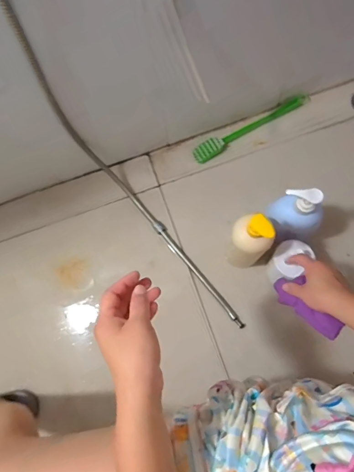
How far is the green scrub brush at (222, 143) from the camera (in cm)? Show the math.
Opposite edges: (194, 159), (302, 95)
Real size parallel to the image plane ~ 33.3 cm
Size in the image = sqrt((302 - 194)**2 + (159 - 95)**2) = 126 px
Focal length ~ 360 px
Distance from the camera = focal length * real size / size in the image = 360 * 33.3 / 126 = 95.1 cm
